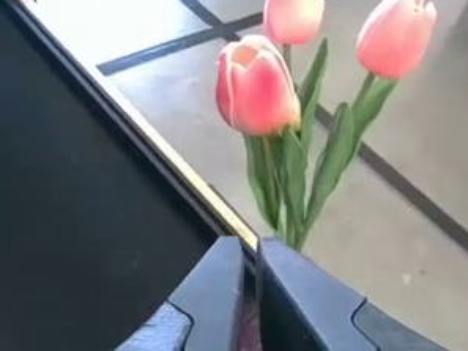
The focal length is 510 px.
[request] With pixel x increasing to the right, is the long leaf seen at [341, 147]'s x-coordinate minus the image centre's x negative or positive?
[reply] positive
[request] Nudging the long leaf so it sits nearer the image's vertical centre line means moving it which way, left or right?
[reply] left
